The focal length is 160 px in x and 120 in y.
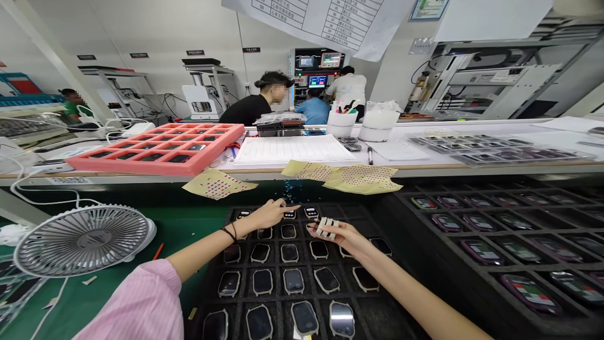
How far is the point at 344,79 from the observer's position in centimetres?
217.4

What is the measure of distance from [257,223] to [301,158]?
0.226m

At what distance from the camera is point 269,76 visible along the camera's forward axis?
1.076 metres

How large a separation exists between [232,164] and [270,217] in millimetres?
191

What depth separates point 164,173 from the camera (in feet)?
1.002

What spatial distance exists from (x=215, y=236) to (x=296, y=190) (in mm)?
392

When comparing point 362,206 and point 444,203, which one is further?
point 362,206

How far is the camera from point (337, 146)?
480 mm

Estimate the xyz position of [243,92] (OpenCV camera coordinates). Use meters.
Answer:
(-1.065, -1.858, 2.776)

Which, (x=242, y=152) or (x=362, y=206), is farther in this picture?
(x=362, y=206)

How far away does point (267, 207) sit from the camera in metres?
0.408

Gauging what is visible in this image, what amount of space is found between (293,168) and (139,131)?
0.620 meters

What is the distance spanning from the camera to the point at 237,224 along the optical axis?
32.9cm

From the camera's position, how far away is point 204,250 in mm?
269

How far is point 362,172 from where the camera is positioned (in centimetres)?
40.9

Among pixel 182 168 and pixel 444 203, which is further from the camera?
pixel 444 203

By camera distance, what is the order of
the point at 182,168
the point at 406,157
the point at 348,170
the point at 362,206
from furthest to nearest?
the point at 362,206
the point at 406,157
the point at 348,170
the point at 182,168

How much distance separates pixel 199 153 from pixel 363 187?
426 mm

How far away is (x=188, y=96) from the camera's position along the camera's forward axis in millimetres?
1852

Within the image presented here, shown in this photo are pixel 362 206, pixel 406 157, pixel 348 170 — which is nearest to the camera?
pixel 348 170

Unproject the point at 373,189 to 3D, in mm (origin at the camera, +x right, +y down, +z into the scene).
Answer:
(183, 67, 449)

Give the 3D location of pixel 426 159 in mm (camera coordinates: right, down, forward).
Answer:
(296, -33, 436)

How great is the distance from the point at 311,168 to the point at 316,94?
89.90 inches
